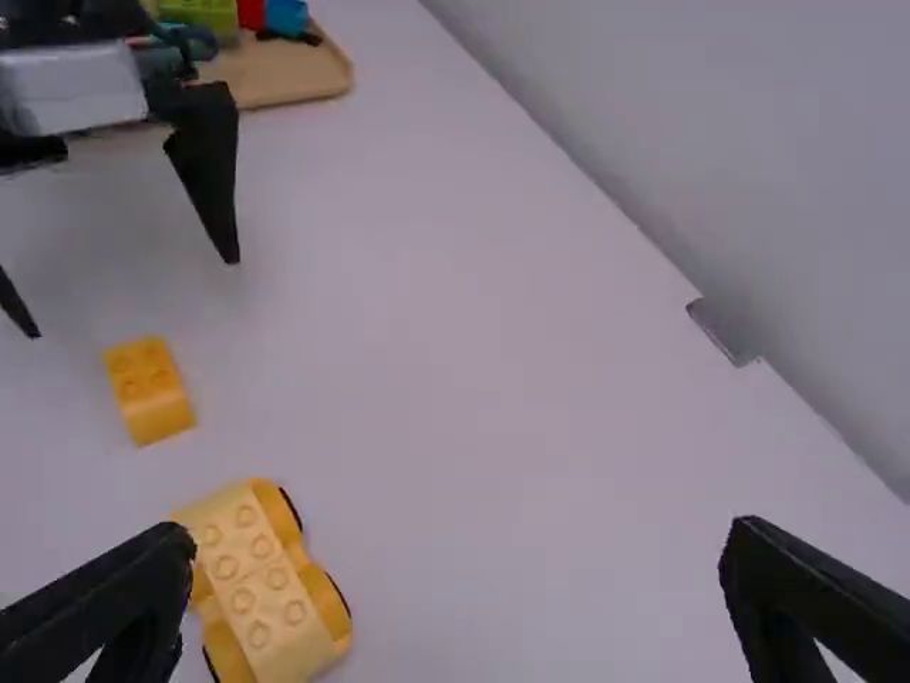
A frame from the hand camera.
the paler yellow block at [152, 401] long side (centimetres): 6
